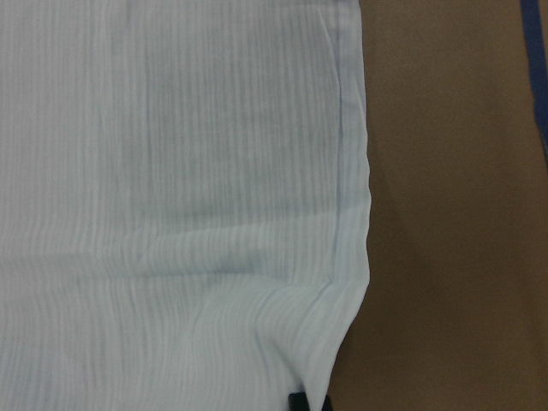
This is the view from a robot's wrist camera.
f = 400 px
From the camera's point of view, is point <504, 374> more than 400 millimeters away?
no
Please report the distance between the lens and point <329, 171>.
230 millimeters
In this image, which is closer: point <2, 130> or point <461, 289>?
point <461, 289>
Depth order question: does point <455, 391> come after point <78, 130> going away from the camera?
no
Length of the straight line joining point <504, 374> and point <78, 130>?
284 millimeters
